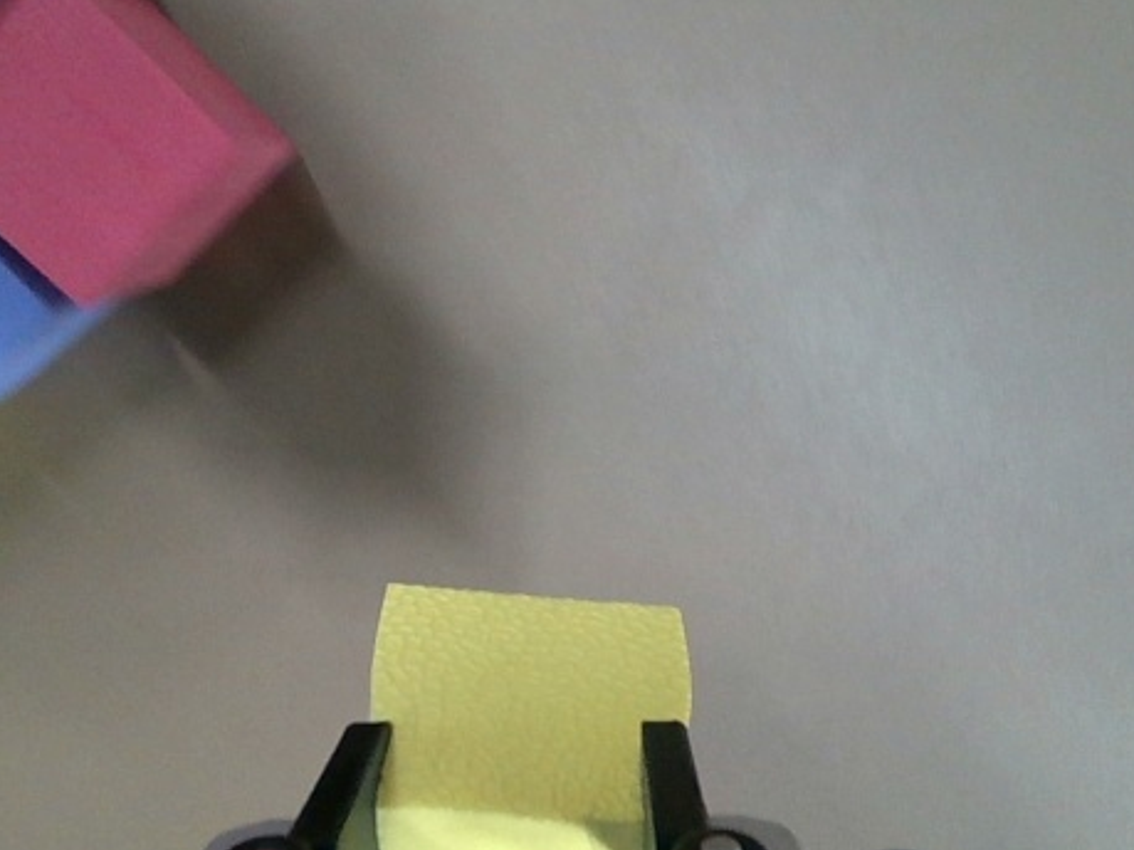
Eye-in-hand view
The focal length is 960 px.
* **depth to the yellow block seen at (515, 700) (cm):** 16.2
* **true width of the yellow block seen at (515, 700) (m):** 0.053
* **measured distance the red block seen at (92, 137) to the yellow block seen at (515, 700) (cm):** 17.3
